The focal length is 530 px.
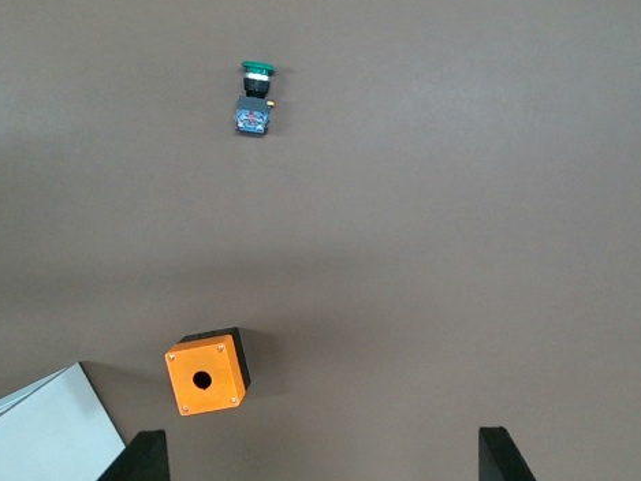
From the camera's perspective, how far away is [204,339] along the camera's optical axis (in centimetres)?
64.0

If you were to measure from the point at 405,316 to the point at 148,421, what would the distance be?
14.19 inches

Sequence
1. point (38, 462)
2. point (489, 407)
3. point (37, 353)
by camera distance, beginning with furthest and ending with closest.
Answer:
1. point (37, 353)
2. point (489, 407)
3. point (38, 462)

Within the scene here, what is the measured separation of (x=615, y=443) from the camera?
0.643 metres

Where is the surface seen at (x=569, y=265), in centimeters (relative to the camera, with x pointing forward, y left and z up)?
(61.6, -30.0, -3.1)

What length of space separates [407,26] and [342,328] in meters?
0.365

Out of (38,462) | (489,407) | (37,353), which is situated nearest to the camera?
(38,462)

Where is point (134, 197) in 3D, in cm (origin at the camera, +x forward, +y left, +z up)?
(65.7, 22.4, 5.2)

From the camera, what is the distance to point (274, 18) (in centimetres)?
61.0

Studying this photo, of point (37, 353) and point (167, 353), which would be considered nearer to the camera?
point (167, 353)

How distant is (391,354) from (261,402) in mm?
178

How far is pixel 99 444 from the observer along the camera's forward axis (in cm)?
65.6

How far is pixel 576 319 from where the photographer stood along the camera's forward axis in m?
0.625

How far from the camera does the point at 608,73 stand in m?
0.580

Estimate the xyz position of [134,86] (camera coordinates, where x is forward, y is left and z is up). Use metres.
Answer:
(0.638, 0.218, 0.181)

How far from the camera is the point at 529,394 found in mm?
644

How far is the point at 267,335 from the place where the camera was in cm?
66.7

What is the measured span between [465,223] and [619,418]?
0.321 m

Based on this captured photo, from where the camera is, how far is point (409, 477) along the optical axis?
26.63 inches

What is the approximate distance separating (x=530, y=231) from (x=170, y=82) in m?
0.461

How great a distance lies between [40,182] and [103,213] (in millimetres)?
85

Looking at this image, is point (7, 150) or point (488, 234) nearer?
point (488, 234)

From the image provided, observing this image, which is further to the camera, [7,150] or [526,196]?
[7,150]
